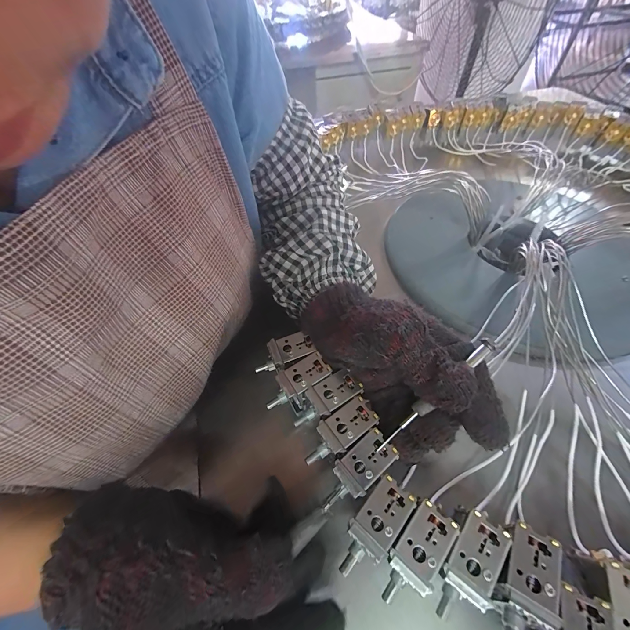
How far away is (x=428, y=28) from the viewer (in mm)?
1285

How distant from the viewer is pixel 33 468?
0.477ft

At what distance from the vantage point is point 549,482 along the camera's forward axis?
22.6 cm

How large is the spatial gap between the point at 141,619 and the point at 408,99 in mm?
1511

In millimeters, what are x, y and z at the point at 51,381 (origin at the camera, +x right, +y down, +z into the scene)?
(-117, 29, 131)

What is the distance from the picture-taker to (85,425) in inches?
5.87

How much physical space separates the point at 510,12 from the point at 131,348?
5.349ft

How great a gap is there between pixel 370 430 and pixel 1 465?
18.9cm

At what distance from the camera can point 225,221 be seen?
0.203 m

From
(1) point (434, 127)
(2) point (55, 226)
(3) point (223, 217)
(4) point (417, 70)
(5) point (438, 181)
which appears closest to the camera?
(2) point (55, 226)

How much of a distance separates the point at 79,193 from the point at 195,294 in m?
0.072

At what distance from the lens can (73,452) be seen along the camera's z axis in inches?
5.97

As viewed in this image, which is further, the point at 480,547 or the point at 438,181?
the point at 438,181

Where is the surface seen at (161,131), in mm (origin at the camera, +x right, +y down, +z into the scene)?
(-84, -100, 160)

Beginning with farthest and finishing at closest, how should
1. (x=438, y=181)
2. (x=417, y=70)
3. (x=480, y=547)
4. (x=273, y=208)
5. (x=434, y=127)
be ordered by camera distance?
(x=417, y=70) → (x=434, y=127) → (x=438, y=181) → (x=273, y=208) → (x=480, y=547)

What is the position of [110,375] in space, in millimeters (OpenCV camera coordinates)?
(-107, 31, 154)

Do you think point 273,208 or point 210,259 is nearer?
point 210,259

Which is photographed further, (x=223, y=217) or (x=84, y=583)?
(x=223, y=217)

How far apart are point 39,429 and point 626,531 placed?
35.7 cm

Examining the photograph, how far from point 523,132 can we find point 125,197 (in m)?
0.684

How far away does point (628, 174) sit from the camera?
19.59 inches

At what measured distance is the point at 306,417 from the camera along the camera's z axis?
21.2 cm

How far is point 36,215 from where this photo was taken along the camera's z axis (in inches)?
4.54
